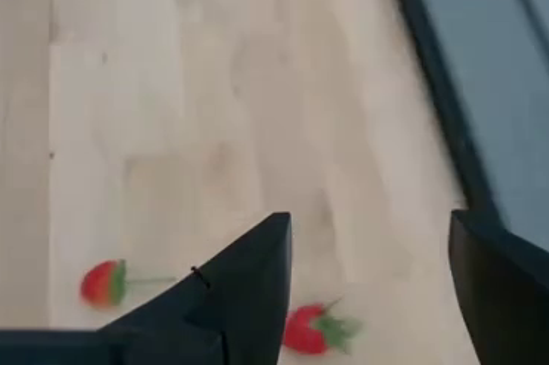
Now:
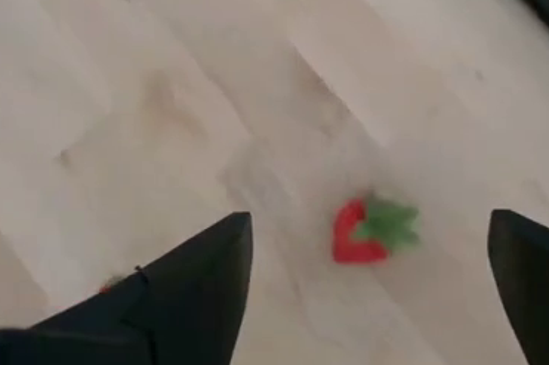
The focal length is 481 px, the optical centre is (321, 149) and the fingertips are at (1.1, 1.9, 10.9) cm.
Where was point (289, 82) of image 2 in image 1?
[309, 208]
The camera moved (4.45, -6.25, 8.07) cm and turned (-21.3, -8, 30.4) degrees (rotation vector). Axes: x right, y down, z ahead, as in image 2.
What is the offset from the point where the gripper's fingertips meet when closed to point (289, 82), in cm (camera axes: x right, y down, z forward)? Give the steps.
In image 1: (309, 208)
Lens distortion: small
Corrected for the turn = (309, 208) rotated by (21.3, 8, -30.4) degrees = (359, 14)
Parallax in x = 359 - 289 = 70 px
Pixels from centre = 359 - 321 = 38 px
Depth = (focal length · move right - pixels from centre · move ahead) / parallax = (481 · 4.45 - 38 · 8.07) / 70 = (2140.45 - 306.66) / 70 = 1833.79 / 70 = 26.2 cm
Right of the camera = (x - centre x) · depth / focal length = (289 - 321) · 26.2 / 481 = -1.7 cm
Down from the camera = (y - centre y) · depth / focal length = (82 - 149) · 26.2 / 481 = -3.6 cm
Offset = (right, down, depth) - fingertips = (-1.7, -3.6, 26.2) - (1.1, 1.9, 10.9) = (-2.8, -5.5, 15.3) cm
If I closed now, would that point be between the fingertips? no
